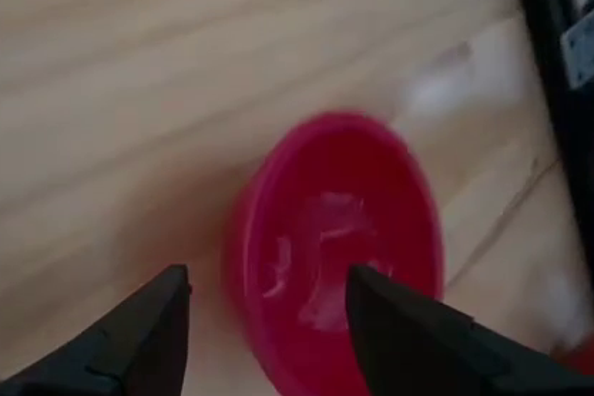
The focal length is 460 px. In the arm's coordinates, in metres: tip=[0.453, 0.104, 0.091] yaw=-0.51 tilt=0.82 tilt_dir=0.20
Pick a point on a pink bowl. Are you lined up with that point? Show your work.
Pink bowl: at (335, 205)
Spot straight below the gripper: (118, 279)
Error right in the image ≈ 0.092 m
Error up in the image ≈ 0.033 m
Image right, in the arm's axes = (cos(yaw), sin(yaw)) = (cos(-0.51), sin(-0.51)) = (0.873, -0.488)
Image up, in the arm's axes = (-sin(yaw), cos(yaw)) = (0.488, 0.873)
Move = error right × image right + error up × image up = 0.092 × (0.873, -0.488) + 0.033 × (0.488, 0.873) = (0.096, -0.016) m
Goal = tip + move = (0.453, 0.104) + (0.096, -0.016) = (0.549, 0.088) m
Length of the move = √(0.096² + (-0.016)²) = 0.097 m
Lined up (within 0.02 m)? 0.097 ≥ 0.02, so no
